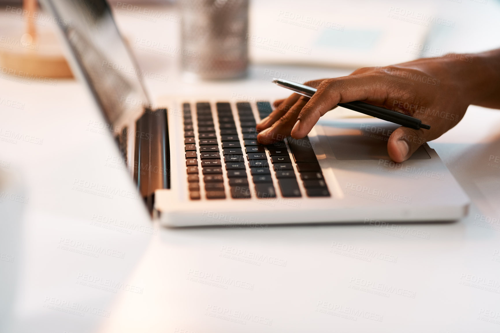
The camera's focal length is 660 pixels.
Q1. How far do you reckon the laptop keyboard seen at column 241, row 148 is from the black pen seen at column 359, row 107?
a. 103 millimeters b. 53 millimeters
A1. a

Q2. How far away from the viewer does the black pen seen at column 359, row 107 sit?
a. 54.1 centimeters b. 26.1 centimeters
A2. a

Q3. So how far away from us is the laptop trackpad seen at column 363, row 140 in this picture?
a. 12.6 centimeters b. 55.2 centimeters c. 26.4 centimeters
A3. b

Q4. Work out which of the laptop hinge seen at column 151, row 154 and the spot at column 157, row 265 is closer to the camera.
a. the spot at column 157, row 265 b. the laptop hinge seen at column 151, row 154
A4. a

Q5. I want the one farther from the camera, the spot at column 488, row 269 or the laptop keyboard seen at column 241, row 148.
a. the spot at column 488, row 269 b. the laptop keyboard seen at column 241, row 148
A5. b

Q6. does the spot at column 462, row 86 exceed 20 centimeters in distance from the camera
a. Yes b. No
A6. a

